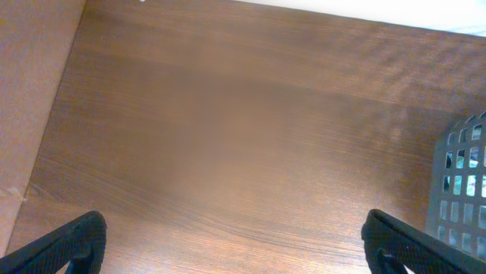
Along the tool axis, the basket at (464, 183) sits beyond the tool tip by 8 inches.
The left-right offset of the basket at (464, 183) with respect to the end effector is 12 inches right.
